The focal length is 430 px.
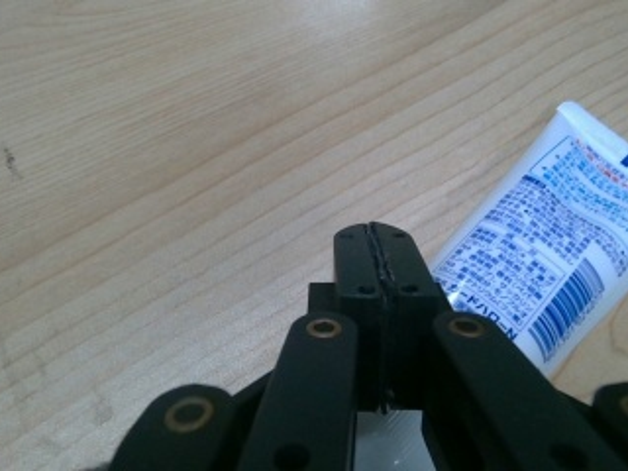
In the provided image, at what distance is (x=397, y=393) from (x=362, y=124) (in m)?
0.11

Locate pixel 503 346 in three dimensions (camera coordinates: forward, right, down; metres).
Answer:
(0.066, 0.030, 0.017)

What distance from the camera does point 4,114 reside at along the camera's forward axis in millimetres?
169

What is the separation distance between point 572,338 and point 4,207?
0.20 m

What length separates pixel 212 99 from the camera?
0.17 metres

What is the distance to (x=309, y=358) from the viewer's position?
6.5 cm

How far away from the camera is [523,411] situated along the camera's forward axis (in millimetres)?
53

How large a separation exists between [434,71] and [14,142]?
0.17 m

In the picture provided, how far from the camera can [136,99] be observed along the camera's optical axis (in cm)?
17.2

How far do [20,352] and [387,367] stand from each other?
12.0 cm

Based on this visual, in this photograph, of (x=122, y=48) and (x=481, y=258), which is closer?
(x=481, y=258)

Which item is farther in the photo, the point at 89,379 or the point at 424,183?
the point at 424,183

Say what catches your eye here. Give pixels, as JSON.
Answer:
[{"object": "tube", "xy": [564, 252]}]

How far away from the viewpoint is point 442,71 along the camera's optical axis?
17.5 cm

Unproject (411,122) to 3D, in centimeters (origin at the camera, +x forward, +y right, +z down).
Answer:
(16.6, 3.8, -4.4)

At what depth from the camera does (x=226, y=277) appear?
143 millimetres

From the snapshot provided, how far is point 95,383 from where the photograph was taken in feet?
0.43
